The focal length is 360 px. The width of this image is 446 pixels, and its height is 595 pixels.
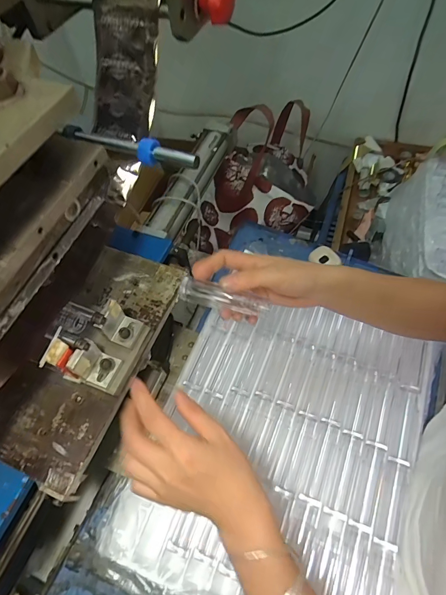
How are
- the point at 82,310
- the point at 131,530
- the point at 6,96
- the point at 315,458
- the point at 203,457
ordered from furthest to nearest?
the point at 315,458, the point at 131,530, the point at 82,310, the point at 203,457, the point at 6,96

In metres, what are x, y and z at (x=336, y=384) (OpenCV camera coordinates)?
(0.148, 0.113, 0.469)

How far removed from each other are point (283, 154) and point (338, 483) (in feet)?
2.262

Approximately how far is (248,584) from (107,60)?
1.587ft

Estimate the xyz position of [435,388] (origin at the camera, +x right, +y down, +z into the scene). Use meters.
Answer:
(0.319, 0.137, 0.542)

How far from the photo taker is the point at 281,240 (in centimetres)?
64.6

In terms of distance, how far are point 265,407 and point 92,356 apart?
222 mm

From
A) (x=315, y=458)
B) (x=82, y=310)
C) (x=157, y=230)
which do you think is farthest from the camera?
(x=157, y=230)

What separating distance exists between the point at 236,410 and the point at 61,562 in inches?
10.48

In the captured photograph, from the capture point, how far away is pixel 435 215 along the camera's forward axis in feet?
2.222

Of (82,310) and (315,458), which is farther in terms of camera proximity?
(315,458)

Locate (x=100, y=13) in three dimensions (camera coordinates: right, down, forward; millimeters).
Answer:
(-114, -265, 337)

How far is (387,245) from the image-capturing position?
704mm

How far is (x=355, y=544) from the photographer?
1.277ft

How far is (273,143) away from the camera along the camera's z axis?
859 millimetres

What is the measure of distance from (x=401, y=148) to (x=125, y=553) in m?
1.117

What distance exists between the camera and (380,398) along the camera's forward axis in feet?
1.529

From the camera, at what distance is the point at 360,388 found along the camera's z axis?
18.41 inches

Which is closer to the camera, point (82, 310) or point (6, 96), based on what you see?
point (6, 96)

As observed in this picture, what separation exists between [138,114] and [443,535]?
1.421 feet

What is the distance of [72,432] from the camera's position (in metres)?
0.342

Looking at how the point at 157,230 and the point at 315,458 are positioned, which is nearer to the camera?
the point at 315,458

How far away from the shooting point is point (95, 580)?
41.7cm
